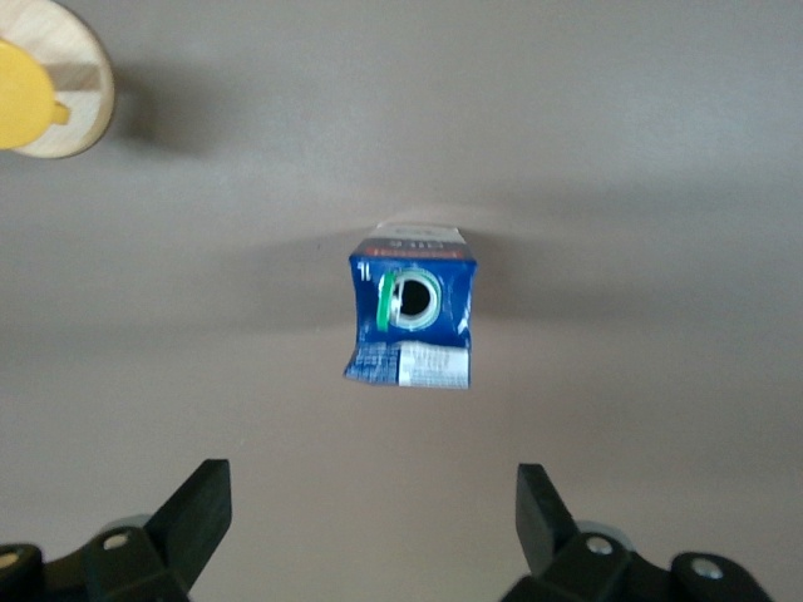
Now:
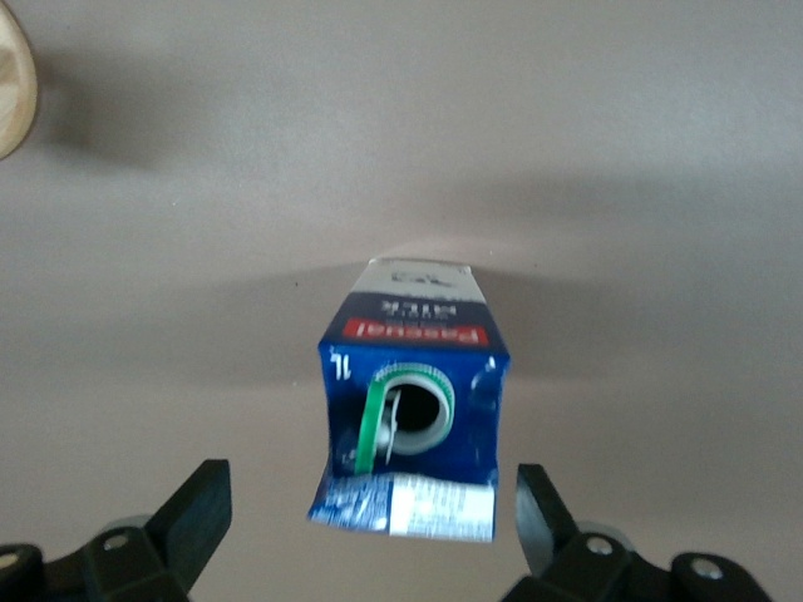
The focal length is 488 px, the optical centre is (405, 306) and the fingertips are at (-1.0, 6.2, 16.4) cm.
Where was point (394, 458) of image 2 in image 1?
[400, 330]
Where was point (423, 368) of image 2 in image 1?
[419, 270]
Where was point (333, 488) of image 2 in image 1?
[360, 352]
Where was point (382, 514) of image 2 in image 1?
[393, 373]
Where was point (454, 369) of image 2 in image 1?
[440, 271]
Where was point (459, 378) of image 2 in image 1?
[443, 277]
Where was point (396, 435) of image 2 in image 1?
[401, 313]
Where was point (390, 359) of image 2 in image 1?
[397, 266]
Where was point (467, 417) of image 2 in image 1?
[449, 303]
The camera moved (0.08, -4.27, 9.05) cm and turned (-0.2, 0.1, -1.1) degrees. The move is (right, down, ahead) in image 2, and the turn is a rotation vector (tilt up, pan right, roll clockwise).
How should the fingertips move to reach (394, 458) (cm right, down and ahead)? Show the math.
In image 1: (400, 330)
Lens distortion: small
With the camera's turn undone = (400, 330) rotated by (0.2, -0.1, 1.1) degrees = (399, 328)
Disparity in y = 328 − 458 = -130 px
Pixels from centre = 328 − 306 = 22 px
Depth = (focal length × move down − pixels from centre × move ahead) ÷ disparity = (488 × (-4.27) − 22 × 9.05) ÷ (-130) = (-2083.76 − 199.1) ÷ (-130) = -2282.86 ÷ (-130) = 17.6 cm
Right of the camera = (x − centre x) × depth ÷ focal length = (394 − 405) × 17.6 ÷ 488 = -0.4 cm
Down from the camera = (y − centre y) × depth ÷ focal length = (458 − 306) × 17.6 ÷ 488 = 5.5 cm
From the fingertips = (right, down, depth) − fingertips = (-0.4, 5.5, 17.6) − (-1.0, 6.2, 16.4) = (0.6, -0.7, 1.2) cm
Between the fingers? maybe
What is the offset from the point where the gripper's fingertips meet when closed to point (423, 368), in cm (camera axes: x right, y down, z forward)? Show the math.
In image 1: (419, 270)
Lens distortion: small
With the camera's turn undone = (419, 270) rotated by (0.2, -0.1, 1.1) degrees = (419, 269)
Disparity in y = 269 − 368 = -99 px
Pixels from centre = 269 − 306 = -37 px
Depth = (focal length × move down − pixels from centre × move ahead) ÷ disparity = (488 × (-4.27) − (-37) × 9.05) ÷ (-99) = (-2083.76 − (-334.85)) ÷ (-99) = -1748.91 ÷ (-99) = 17.7 cm
Right of the camera = (x − centre x) × depth ÷ focal length = (423 − 405) × 17.7 ÷ 488 = 0.7 cm
Down from the camera = (y − centre y) × depth ÷ focal length = (368 − 306) × 17.7 ÷ 488 = 2.2 cm
From the fingertips = (right, down, depth) − fingertips = (0.7, 2.2, 17.7) − (-1.0, 6.2, 16.4) = (1.7, -4.0, 1.3) cm
Between the fingers? no
